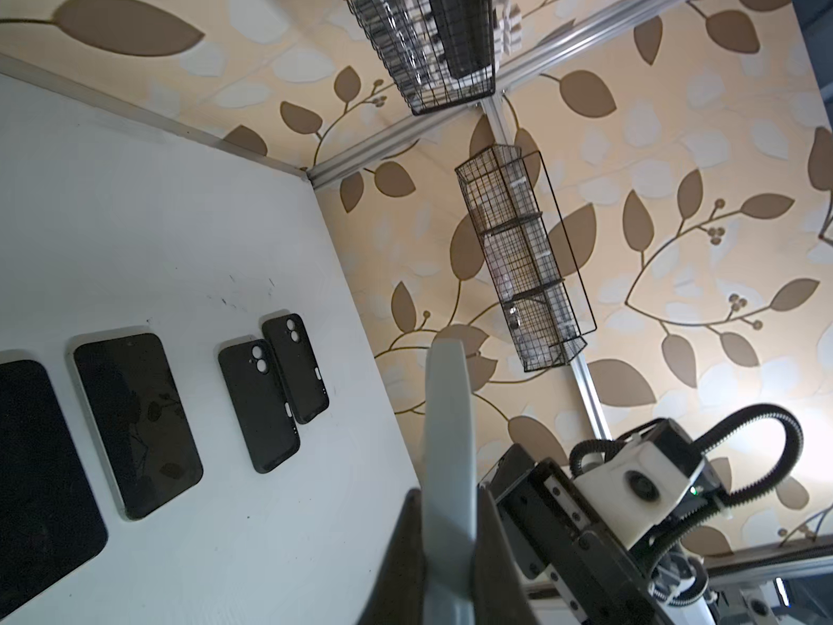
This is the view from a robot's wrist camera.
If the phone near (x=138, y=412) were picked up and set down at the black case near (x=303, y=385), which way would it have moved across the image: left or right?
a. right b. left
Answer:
a. right
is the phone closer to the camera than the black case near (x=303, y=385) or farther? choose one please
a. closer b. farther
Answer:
a. closer
